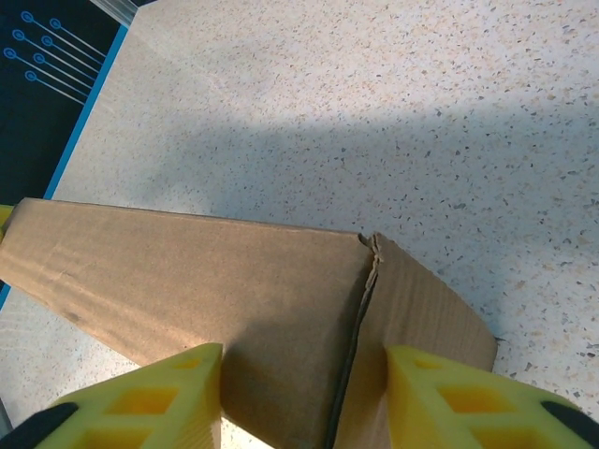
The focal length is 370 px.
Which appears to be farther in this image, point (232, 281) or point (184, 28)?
point (184, 28)

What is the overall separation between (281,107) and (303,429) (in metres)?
0.333

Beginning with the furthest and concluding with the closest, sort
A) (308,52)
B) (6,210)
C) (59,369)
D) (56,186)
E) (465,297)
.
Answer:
(56,186) → (59,369) → (308,52) → (6,210) → (465,297)

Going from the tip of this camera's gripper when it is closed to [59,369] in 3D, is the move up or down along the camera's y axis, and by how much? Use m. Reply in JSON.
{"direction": "down", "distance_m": 0.147}

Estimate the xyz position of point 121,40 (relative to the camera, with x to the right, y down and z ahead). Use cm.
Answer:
(-37.1, -38.8, 74.9)

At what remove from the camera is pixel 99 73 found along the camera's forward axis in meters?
0.752

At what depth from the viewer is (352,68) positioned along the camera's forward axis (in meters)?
0.326

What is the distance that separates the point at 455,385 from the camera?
70 mm

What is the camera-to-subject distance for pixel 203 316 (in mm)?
111

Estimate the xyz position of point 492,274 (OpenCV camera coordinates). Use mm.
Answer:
(112, 27, 212)

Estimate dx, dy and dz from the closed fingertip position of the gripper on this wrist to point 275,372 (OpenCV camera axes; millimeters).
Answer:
(-7, 0, -5)

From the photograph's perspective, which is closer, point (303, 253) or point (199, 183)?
point (303, 253)

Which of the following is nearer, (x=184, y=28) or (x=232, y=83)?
(x=232, y=83)

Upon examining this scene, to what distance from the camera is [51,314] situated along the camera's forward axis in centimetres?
52.6

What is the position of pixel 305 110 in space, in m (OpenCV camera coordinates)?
(0.004, -0.111, 0.345)

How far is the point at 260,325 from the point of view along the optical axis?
97mm

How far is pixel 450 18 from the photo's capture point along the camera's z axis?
0.281 meters

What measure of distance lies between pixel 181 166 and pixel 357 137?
0.239 meters

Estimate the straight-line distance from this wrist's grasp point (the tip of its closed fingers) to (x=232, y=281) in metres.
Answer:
0.033

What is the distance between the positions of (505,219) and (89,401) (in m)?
0.223

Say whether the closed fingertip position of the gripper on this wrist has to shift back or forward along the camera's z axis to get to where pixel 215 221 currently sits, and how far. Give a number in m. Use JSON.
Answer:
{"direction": "forward", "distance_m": 0.034}

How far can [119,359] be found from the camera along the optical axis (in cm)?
39.5

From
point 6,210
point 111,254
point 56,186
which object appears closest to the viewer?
point 111,254

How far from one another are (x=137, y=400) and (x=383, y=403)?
2.29 inches

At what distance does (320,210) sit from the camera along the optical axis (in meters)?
0.298

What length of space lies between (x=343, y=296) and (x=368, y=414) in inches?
1.16

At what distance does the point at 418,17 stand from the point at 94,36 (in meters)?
0.711
